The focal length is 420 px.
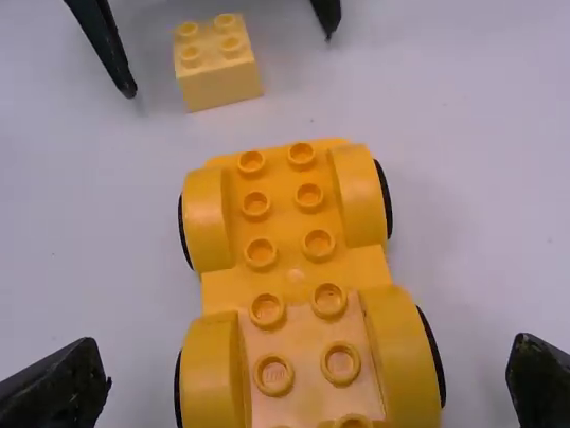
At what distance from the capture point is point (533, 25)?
7.37 inches

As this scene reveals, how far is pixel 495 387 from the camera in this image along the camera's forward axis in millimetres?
112

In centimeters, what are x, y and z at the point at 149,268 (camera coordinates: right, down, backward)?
(-4.6, 1.9, -14.5)

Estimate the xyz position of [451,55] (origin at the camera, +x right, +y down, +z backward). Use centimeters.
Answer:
(7.6, -7.2, -18.3)

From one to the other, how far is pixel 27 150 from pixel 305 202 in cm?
13.3

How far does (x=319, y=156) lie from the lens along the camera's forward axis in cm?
13.4

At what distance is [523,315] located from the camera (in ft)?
0.397

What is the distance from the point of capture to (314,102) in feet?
0.581

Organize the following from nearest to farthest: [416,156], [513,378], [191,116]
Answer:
1. [513,378]
2. [416,156]
3. [191,116]

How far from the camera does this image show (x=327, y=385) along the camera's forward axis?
9.7cm

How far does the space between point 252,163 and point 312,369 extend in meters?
0.067

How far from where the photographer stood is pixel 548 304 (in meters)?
0.122

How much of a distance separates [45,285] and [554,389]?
151mm

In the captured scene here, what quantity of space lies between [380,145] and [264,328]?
0.293ft

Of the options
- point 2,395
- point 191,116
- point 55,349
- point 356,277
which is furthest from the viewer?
point 191,116

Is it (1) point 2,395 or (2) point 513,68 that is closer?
(1) point 2,395

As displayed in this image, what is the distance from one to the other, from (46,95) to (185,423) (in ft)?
0.578

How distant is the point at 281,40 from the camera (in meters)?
0.202

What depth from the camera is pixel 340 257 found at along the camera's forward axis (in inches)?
4.50

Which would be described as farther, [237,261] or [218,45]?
[218,45]

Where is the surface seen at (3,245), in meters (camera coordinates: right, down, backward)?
(-0.104, 0.012, -0.157)

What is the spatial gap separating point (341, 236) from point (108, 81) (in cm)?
14.8

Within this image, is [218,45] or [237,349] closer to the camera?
[237,349]
